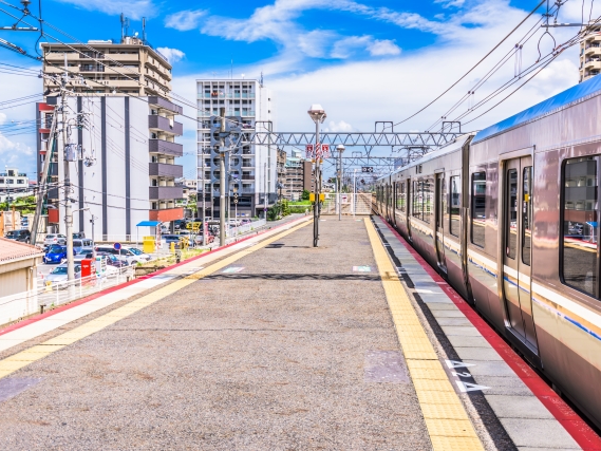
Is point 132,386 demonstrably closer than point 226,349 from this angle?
Yes

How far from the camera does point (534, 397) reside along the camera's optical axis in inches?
229

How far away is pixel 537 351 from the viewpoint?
6.69 metres

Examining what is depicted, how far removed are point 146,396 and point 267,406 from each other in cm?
128

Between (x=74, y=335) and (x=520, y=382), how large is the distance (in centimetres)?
611

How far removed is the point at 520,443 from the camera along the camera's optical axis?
15.6ft

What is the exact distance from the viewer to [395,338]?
827 centimetres

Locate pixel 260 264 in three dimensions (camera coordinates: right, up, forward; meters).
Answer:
(-1.12, -1.10, 16.58)

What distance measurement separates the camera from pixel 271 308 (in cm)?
1044

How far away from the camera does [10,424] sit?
212 inches

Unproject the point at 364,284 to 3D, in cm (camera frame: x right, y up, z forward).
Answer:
(142, -130, 1296)

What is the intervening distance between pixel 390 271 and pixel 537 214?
333 inches

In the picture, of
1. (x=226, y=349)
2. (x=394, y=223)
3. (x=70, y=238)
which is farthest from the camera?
(x=394, y=223)

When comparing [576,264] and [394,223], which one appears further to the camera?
[394,223]

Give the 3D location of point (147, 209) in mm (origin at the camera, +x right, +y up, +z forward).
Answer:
(-14607, 1511, 56686)

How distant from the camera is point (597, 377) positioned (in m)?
4.78

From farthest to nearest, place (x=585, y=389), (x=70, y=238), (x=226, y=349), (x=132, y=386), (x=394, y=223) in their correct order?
(x=394, y=223) → (x=70, y=238) → (x=226, y=349) → (x=132, y=386) → (x=585, y=389)

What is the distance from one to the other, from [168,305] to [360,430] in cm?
645

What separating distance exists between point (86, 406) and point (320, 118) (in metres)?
17.3

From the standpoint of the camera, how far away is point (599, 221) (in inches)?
188

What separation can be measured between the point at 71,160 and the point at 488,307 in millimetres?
19506

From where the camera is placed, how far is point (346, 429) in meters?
5.19
